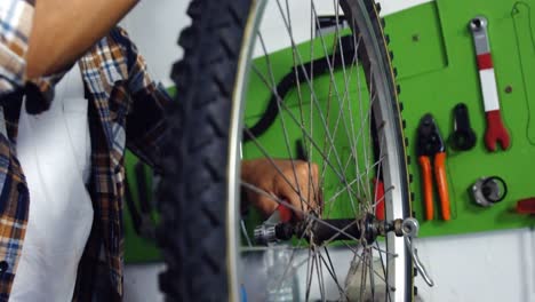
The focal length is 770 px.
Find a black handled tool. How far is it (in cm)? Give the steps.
Location: (462, 129)
Edge pixels: (460, 103), (463, 150)
Size in pixels = sqrt((463 - 460)**2 + (150 - 103)**2) = 47 px
Actual size ~ 8.2 cm
Distance from the camera = focal length * actual size / size in pixels = 770 * 8.2 / 47 = 134.3 cm
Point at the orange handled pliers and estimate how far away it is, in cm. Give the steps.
Location: (424, 159)
Edge pixels: (426, 114), (445, 220)
Size in pixels = sqrt((445 - 426)**2 + (220 - 114)**2) = 108 px
Actual size ~ 18.8 cm
Distance from the camera = focal length * actual size / size in pixels = 770 * 18.8 / 108 = 134.0 cm
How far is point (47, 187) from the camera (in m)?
1.208
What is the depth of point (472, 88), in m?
1.351
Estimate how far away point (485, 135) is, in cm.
132.4
